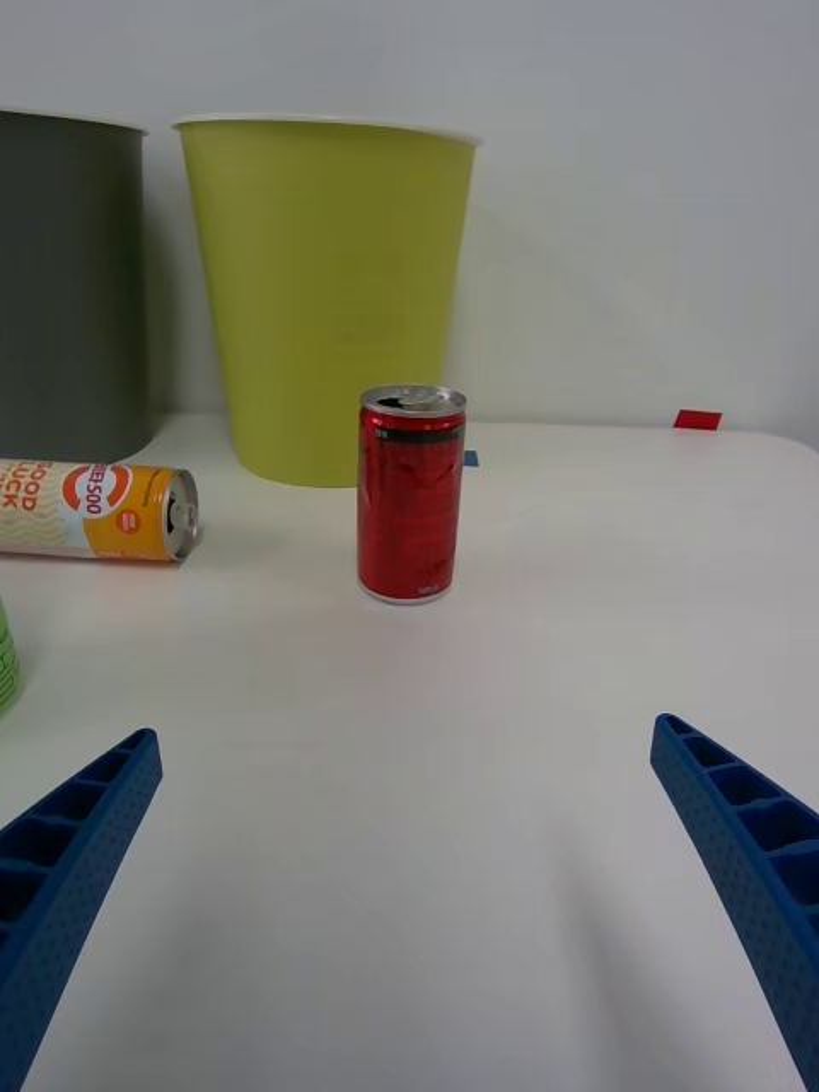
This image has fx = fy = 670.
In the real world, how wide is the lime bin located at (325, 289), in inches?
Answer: 6.8 in.
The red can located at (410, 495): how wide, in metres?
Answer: 0.051 m.
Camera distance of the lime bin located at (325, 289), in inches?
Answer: 16.6 in.
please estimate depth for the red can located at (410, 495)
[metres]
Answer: 0.321 m.
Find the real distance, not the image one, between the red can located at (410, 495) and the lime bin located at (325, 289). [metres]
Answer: 0.179 m.
